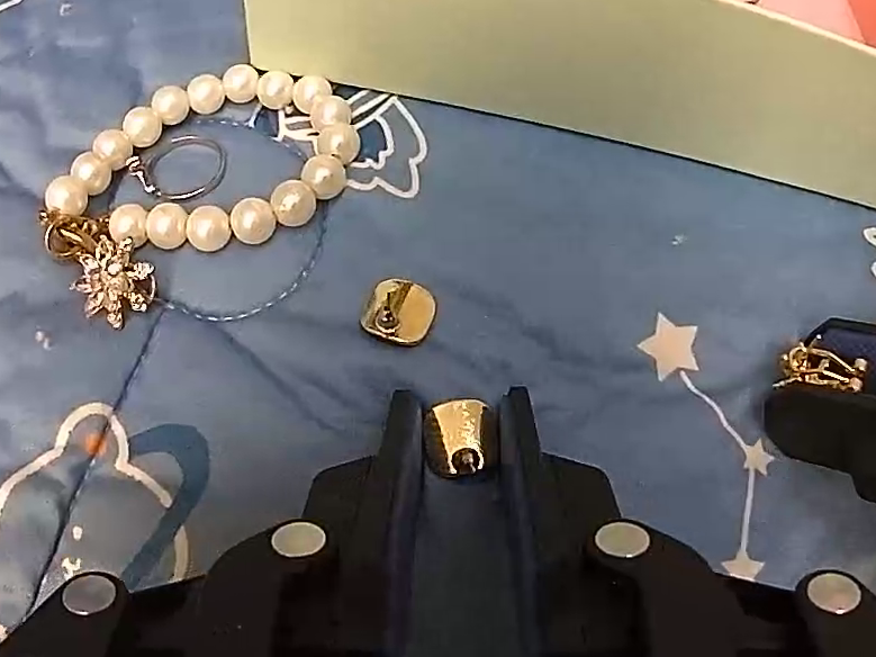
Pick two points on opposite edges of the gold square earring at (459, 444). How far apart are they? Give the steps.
Real size ≈ 1.5 cm
Edge pixels: (459, 398), (459, 479)
Size in the image = 479 − 398 = 81 px
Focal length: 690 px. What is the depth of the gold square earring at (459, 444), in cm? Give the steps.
Distance = focal length × real size ÷ size in the image = 690 × 1.5 ÷ 81 = 12.8 cm
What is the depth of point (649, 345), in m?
0.138
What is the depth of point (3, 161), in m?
0.136
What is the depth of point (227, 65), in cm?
16.7
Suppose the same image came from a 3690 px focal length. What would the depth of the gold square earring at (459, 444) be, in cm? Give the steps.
Distance = focal length × real size ÷ size in the image = 3690 × 1.5 ÷ 81 = 68.3 cm
